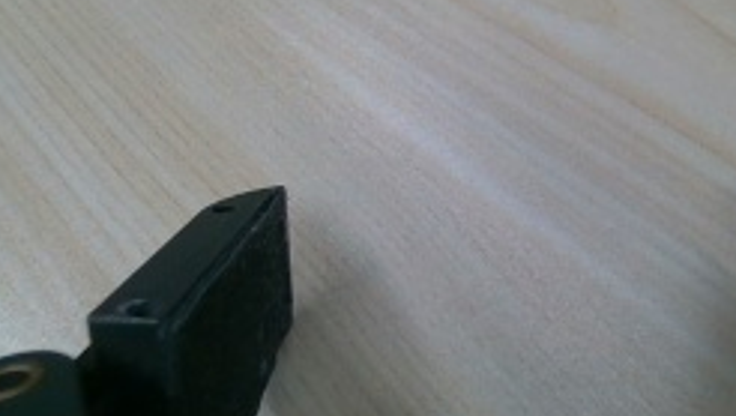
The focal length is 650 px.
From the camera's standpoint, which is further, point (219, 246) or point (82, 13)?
point (82, 13)

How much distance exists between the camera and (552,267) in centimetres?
10.7

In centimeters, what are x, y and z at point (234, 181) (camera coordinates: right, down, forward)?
(-2.3, -0.5, 12.1)

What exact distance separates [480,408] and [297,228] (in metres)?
0.043

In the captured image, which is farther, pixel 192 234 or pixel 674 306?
pixel 674 306

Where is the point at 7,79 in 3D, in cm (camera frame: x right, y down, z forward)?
(-7.1, -2.6, 13.8)

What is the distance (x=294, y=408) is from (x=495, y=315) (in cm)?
3.4

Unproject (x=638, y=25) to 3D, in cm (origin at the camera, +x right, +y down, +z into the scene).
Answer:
(5.6, -3.8, 12.7)

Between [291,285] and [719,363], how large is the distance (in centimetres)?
7.0

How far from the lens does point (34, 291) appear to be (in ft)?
0.382

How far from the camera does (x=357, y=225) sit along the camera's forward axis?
11.5 centimetres

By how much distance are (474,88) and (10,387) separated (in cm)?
8.9

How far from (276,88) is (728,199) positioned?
87 mm

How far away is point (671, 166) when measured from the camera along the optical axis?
0.112m

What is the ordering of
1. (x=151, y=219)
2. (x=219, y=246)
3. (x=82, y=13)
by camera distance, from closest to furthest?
(x=219, y=246), (x=151, y=219), (x=82, y=13)

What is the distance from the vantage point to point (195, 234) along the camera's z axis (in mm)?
78

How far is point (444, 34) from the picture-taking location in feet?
0.429

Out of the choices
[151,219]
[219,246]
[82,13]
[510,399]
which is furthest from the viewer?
[82,13]

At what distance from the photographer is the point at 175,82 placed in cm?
13.3

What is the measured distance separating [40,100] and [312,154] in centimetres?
5.6

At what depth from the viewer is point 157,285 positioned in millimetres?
68

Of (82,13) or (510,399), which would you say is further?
(82,13)

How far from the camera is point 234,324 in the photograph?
0.075m
